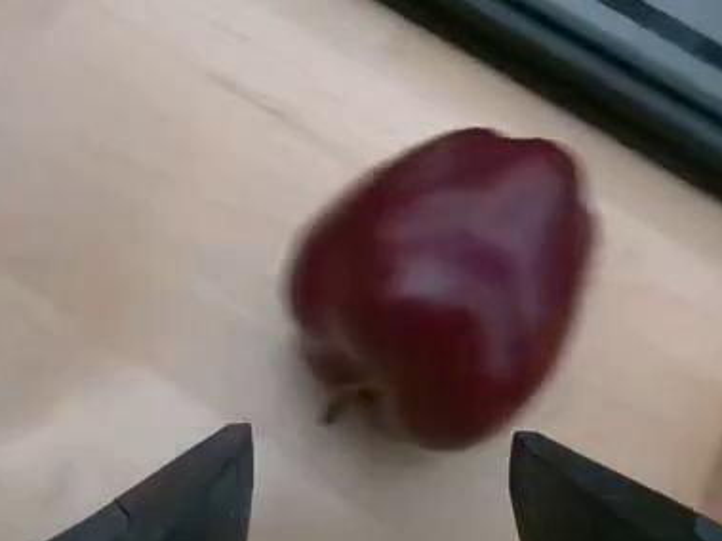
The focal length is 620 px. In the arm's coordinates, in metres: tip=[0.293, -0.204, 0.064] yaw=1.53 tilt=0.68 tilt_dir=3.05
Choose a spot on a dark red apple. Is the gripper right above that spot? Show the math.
Dark red apple: at (444, 286)
Going straight down, the gripper lands at: (360, 488)
Error right in the image ≈ 0.013 m
Error up in the image ≈ 0.036 m
Image right, in the arm's axes = (cos(yaw), sin(yaw)) = (cos(1.53), sin(1.53)) = (0.041, 0.999)
Image up, in the arm's axes = (-sin(yaw), cos(yaw)) = (-0.999, 0.041)
Move = error right × image right + error up × image up = 0.013 × (0.041, 0.999) + 0.036 × (-0.999, 0.041) = (-0.035, 0.014) m
Target = tip + move = (0.293, -0.204) + (-0.035, 0.014) = (0.258, -0.190) m
Distance to move = √((-0.035)² + 0.014²) = 0.038 m
Lined up (within 0.02 m)? 0.038 ≥ 0.02, so no
